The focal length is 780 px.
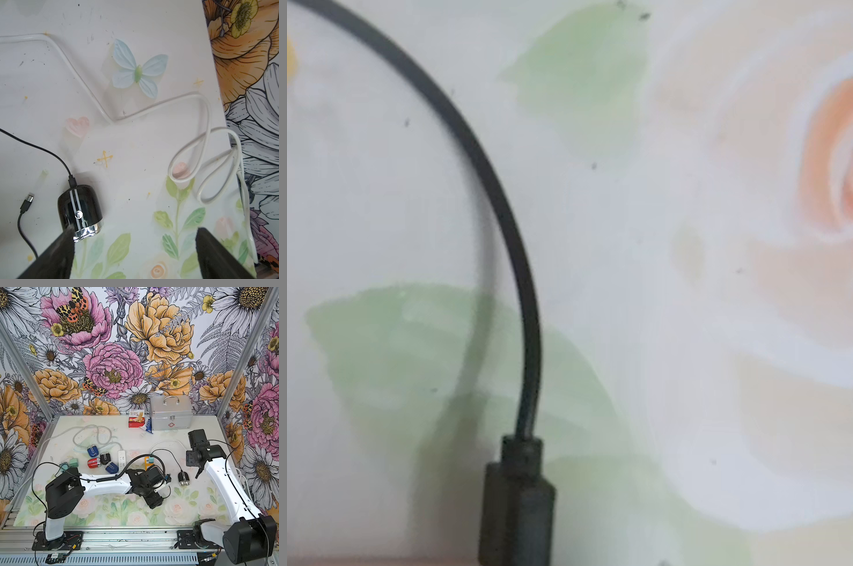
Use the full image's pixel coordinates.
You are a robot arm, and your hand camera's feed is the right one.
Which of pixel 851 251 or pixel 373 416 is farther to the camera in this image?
pixel 851 251

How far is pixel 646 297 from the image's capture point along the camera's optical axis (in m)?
0.123

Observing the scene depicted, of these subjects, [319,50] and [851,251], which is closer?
[319,50]

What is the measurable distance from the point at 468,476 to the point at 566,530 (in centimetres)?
1.8

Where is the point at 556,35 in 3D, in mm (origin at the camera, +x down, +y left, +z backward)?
(-34, 3, -117)

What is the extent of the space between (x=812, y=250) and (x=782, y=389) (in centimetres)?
2.1

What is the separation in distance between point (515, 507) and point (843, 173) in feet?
0.243

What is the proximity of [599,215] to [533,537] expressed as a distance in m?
0.046

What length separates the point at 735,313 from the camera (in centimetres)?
12.8

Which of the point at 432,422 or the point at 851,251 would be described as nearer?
the point at 432,422

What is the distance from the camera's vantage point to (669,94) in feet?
0.404

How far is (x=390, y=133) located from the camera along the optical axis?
0.356 feet

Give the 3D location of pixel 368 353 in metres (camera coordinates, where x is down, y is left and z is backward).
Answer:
(0.009, 0.029, -0.108)

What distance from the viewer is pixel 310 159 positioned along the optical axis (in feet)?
0.344

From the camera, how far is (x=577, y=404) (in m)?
0.120

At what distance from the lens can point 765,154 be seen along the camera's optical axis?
12.9 cm

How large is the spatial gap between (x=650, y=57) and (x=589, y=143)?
1.5 centimetres

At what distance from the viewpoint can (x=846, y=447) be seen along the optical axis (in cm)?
13.6

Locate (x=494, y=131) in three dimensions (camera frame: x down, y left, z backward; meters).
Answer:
(-0.021, 0.012, -0.114)

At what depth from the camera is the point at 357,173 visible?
0.107 m

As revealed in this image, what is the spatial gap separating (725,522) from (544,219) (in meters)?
0.054
